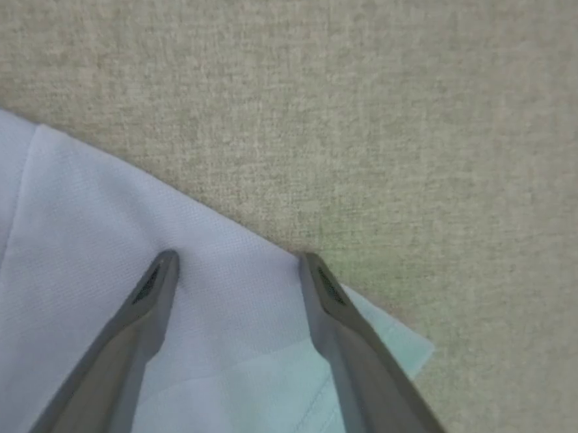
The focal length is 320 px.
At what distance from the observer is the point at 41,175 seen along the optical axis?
0.253 feet

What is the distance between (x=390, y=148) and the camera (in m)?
0.103

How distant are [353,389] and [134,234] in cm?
6.8

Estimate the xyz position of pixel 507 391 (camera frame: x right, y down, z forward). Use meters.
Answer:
(0.079, 0.063, 0.125)

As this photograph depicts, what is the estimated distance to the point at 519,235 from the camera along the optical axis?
119 millimetres

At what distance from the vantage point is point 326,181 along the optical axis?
3.88 inches

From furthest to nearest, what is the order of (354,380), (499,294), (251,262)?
(499,294)
(251,262)
(354,380)

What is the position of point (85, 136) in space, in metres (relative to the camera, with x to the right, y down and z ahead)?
(-0.055, -0.022, 0.079)

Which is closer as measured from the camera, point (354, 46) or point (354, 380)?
point (354, 380)

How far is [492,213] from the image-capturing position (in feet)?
0.377

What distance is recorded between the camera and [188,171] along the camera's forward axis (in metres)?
0.087

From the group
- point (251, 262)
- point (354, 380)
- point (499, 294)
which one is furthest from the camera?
point (499, 294)

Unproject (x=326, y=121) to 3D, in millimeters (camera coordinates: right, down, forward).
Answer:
(10, -28, 96)

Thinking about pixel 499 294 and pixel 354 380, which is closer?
pixel 354 380

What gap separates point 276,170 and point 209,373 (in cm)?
6.7

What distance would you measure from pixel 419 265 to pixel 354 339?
43 millimetres

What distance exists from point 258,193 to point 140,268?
41mm

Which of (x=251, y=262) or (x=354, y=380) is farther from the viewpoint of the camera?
(x=251, y=262)

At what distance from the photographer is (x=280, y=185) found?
9.5 cm

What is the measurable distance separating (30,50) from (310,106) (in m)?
0.077

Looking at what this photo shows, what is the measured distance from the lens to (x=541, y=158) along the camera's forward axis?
0.118 m

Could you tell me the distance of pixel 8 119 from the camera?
0.073 meters
